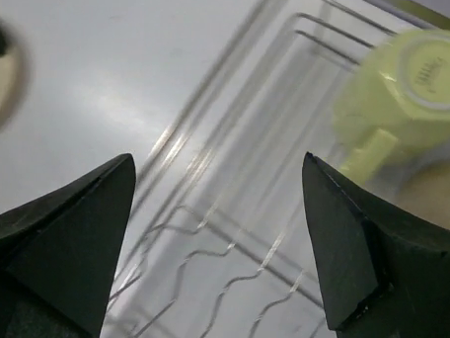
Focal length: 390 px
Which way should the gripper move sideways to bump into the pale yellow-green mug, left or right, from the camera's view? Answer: right
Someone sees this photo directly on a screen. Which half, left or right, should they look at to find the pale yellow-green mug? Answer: right
